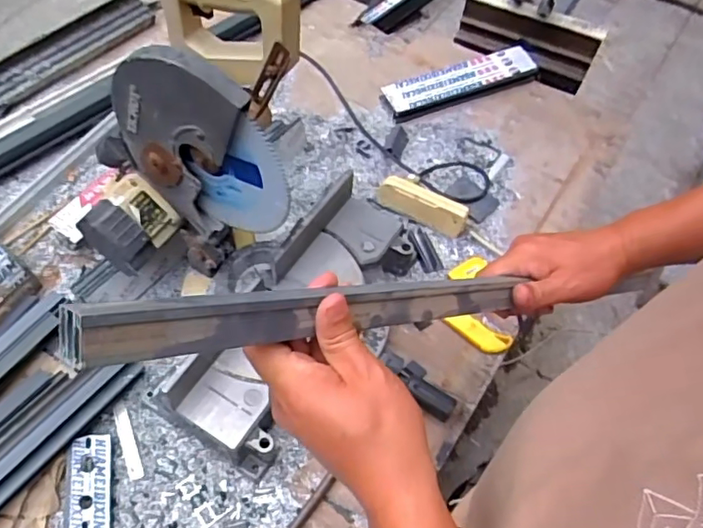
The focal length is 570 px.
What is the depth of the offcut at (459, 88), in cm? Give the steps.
Edges: (387, 106), (532, 60)
True size: about 32.2 cm
Size in the image = sqrt((532 - 387)^2 + (106 - 60)^2) = 152 px
Depth = focal length * true size / size in the image = 570 * 32.2 / 152 = 120.8 cm
